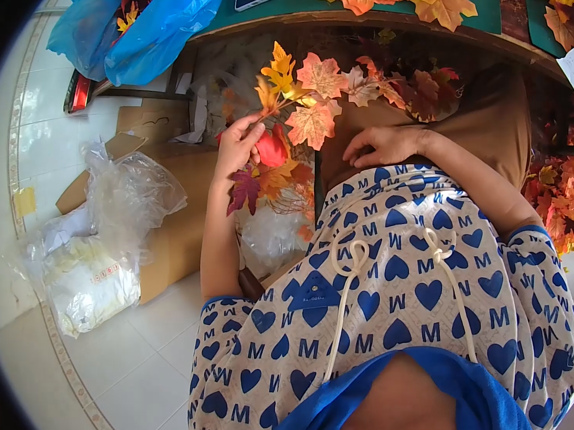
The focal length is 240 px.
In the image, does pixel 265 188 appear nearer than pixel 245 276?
No

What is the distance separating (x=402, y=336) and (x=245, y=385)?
151 millimetres

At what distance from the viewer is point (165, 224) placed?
0.888 metres

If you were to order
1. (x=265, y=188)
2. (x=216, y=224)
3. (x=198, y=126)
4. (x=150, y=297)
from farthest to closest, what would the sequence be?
(x=198, y=126)
(x=150, y=297)
(x=265, y=188)
(x=216, y=224)

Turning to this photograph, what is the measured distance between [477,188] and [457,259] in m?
0.134

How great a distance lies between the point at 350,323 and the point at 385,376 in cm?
5.7

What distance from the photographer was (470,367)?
104 millimetres

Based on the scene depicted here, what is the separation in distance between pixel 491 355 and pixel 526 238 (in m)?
0.174

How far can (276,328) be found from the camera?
0.230m

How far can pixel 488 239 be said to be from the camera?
0.598ft

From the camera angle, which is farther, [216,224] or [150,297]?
[150,297]

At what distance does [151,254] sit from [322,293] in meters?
0.833

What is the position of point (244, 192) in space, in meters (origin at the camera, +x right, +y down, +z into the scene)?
(-0.076, -0.039, 0.417)

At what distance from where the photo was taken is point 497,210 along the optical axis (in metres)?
0.229

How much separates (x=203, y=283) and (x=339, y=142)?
36.6 cm

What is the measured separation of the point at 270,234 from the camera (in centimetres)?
110.6

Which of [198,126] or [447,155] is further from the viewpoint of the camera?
[198,126]

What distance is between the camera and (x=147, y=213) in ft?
2.445

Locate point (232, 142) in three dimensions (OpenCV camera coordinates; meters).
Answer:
(-0.097, -0.121, 0.388)

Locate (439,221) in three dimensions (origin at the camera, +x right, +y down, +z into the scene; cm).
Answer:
(17.7, 0.7, 24.0)

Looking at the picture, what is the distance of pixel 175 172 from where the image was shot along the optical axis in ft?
3.465

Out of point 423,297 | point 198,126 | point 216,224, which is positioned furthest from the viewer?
point 198,126

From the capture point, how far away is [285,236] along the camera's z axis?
3.687 feet
